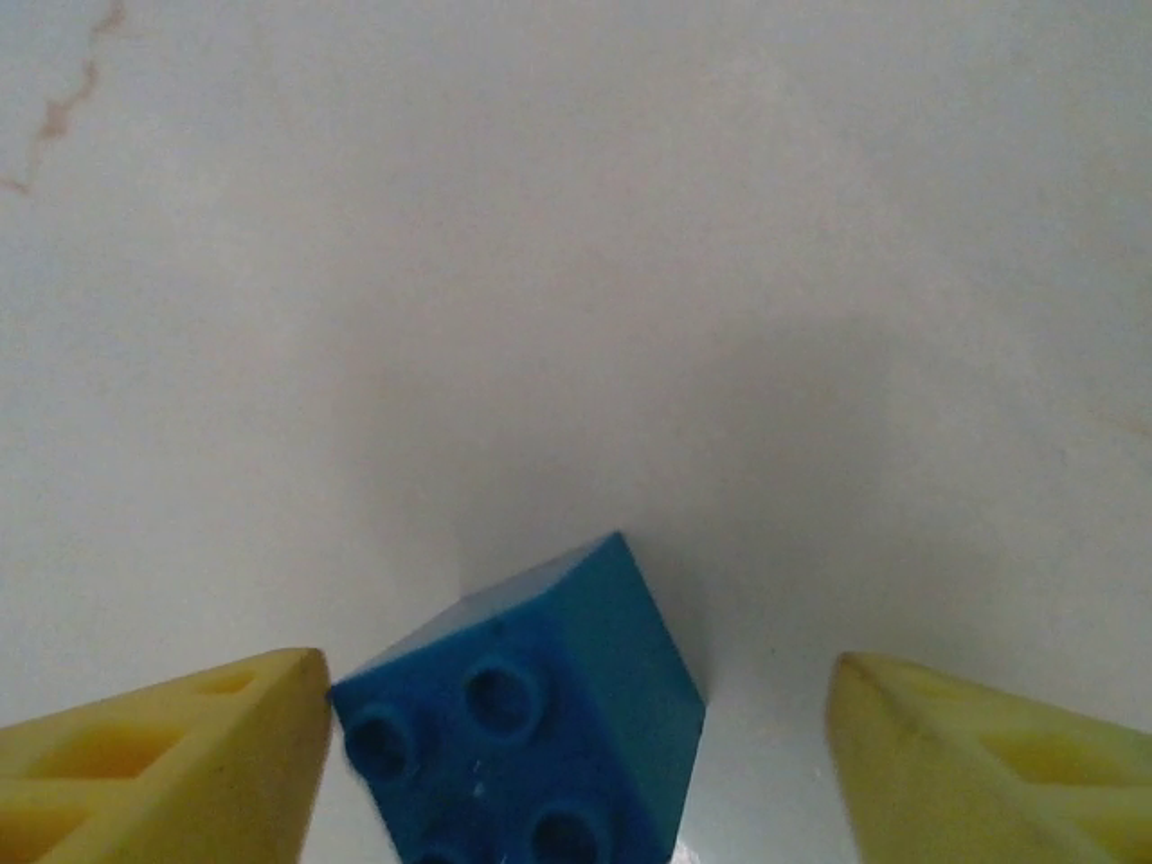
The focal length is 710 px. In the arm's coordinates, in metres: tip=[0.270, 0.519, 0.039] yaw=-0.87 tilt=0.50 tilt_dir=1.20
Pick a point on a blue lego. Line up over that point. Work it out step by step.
Blue lego: pixel (526, 729)
Where the gripper would land: (582, 684)
Error right in the image ≈ -0.002 m
Error up in the image ≈ 0.003 m
Image right, in the arm's axes = (cos(yaw), sin(yaw)) = (cos(-0.87), sin(-0.87)) = (0.645, -0.764)
Image up, in the arm's axes = (-sin(yaw), cos(yaw)) = (0.764, 0.645)
Move = error right · image right + error up · image up = -0.002 · (0.645, -0.764) + 0.003 · (0.764, 0.645) = (0.001, 0.003) m
Goal = tip + move = (0.270, 0.519) + (0.001, 0.003) = (0.271, 0.522) m
Distance to move = √(0.001² + 0.003²) = 0.003 m
Lined up to begin with (within 0.02 m)? 0.003 < 0.02, so yes
